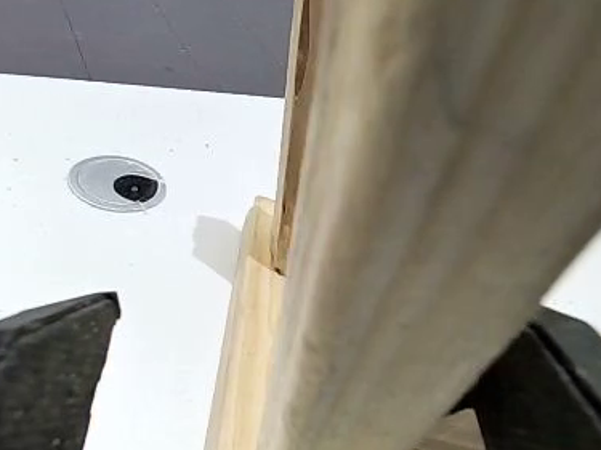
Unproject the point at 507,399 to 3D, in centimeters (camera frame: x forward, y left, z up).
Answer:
(7.0, -3.1, -2.6)

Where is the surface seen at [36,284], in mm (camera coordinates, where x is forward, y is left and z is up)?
(204, 110, -25)

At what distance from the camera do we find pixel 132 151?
0.293m

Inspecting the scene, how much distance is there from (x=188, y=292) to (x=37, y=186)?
9.5 cm

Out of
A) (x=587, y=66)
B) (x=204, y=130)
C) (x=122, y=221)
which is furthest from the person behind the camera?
(x=204, y=130)

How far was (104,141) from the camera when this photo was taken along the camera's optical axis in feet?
0.957

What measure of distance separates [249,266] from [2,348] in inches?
6.97

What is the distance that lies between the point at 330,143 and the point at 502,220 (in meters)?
0.016

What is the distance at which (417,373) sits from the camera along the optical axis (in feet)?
0.184

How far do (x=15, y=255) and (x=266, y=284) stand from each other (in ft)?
0.358

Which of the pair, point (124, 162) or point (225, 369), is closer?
point (225, 369)

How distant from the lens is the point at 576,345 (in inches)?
2.49

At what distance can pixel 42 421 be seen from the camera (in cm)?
6.9

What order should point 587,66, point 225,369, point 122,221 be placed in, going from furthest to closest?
point 122,221 → point 225,369 → point 587,66

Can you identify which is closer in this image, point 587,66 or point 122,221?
point 587,66

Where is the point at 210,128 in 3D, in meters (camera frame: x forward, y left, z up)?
(0.336, 0.060, 0.063)

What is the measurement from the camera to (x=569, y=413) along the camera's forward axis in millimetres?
57

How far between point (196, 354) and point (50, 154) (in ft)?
0.477

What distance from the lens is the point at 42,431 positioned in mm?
69

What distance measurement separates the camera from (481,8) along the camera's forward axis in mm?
31

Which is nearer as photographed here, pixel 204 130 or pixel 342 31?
pixel 342 31

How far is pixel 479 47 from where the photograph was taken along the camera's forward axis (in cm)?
3.2
